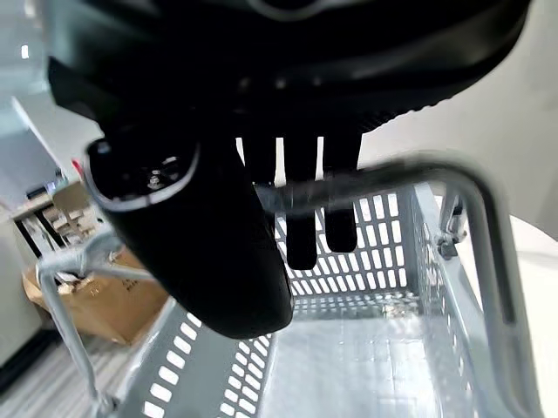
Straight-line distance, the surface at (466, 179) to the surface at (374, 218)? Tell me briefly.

distance from the surface at (466, 179) to the surface at (374, 218) is roughly 22.0 cm

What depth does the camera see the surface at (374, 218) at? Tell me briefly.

The range from the camera to the surface at (374, 218) is 31.6 cm.

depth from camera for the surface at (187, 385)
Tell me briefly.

The surface at (187, 385) sits 27.2 cm from the camera.

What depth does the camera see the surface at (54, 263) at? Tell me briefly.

Along the camera's viewing axis, the surface at (54, 263) is 19.4 cm out.

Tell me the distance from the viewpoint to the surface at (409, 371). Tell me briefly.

The distance from the camera to the surface at (409, 371) is 30.5 cm.

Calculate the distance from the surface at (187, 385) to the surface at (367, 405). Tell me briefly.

The distance of the surface at (187, 385) from the surface at (367, 405) is about 20.1 cm.

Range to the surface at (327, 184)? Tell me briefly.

Looking through the camera, the surface at (327, 184) is about 9.6 cm away.

